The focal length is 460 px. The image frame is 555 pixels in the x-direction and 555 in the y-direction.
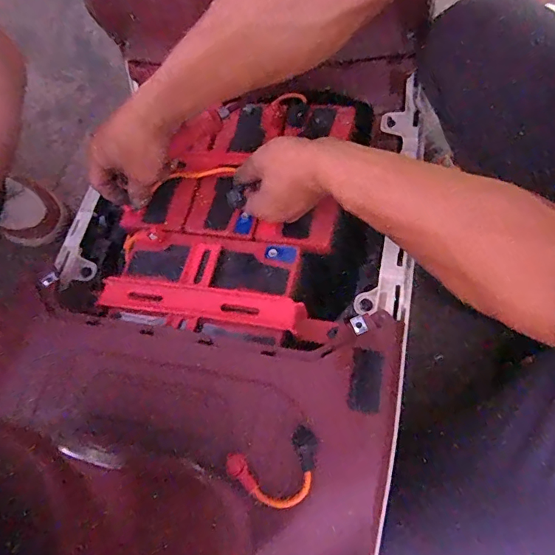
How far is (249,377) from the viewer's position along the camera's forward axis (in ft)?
1.24

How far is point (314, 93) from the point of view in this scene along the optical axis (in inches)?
20.22

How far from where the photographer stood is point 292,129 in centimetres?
50.9

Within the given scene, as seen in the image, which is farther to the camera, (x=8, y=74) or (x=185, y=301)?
(x=8, y=74)

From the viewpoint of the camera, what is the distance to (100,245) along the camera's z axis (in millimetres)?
535

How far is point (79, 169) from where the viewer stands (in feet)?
2.62

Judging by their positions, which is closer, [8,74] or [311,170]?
[311,170]

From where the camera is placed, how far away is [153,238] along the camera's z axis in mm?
475

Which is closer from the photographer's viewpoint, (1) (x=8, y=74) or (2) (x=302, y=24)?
(2) (x=302, y=24)

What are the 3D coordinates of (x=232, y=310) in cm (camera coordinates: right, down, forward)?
(-4.2, 3.0, 42.3)

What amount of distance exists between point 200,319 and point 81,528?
0.606 ft

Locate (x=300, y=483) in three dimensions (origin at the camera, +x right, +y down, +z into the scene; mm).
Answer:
(16, 150, 334)

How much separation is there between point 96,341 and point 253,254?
0.17m

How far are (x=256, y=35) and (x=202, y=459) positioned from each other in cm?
32.1

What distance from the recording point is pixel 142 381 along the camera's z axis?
0.39 m

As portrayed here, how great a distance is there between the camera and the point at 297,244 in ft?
1.48

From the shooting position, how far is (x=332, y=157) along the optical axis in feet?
1.21

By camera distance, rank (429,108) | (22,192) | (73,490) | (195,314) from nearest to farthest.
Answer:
(73,490)
(195,314)
(429,108)
(22,192)

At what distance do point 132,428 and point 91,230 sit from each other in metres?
0.26

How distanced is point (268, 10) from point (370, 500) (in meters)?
0.36

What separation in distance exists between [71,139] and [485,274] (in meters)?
0.82

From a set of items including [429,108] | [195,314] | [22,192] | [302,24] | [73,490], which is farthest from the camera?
[22,192]

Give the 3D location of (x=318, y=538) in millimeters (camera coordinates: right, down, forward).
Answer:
(30, 191, 335)
